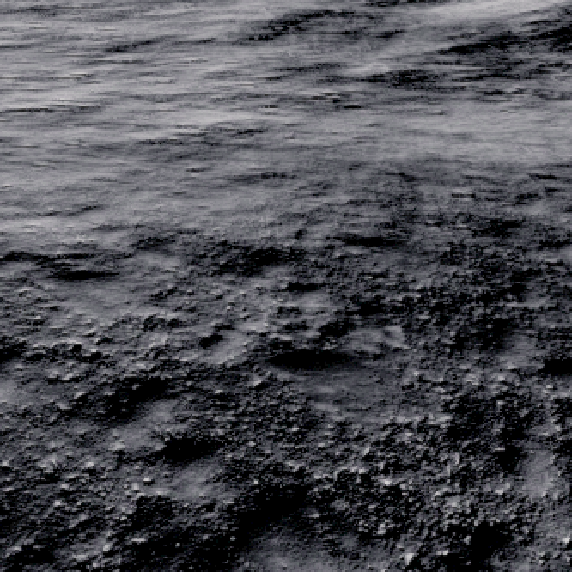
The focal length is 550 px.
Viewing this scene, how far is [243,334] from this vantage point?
8492mm

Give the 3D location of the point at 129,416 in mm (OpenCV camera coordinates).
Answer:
(-1955, 1591, 6760)

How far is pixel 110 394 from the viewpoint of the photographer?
22.9 ft

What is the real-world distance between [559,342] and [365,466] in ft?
14.5

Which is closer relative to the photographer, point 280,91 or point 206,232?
point 206,232

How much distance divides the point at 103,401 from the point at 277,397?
226cm

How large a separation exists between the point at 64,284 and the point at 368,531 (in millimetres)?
5896

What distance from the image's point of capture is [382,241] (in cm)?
1169

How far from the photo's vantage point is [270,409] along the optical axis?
7320 millimetres

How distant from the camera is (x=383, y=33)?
3559cm

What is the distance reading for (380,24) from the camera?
124ft

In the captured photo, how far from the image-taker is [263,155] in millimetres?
15362

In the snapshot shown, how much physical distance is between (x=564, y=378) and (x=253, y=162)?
9.14 meters

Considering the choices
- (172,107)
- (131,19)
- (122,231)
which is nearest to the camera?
(122,231)

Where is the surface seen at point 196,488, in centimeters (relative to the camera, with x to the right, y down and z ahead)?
(-102, 220, 618)

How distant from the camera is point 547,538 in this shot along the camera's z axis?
21.3 feet

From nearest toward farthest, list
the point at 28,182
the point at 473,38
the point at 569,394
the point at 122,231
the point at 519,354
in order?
the point at 569,394 → the point at 519,354 → the point at 122,231 → the point at 28,182 → the point at 473,38

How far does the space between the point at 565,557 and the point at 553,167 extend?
41.0 feet

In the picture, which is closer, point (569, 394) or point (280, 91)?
point (569, 394)

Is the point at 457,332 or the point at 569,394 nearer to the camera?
the point at 569,394

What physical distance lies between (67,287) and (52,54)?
24.5 m

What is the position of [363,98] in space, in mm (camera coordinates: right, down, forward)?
(2939, -7394, 21475)

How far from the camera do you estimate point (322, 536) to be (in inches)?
239
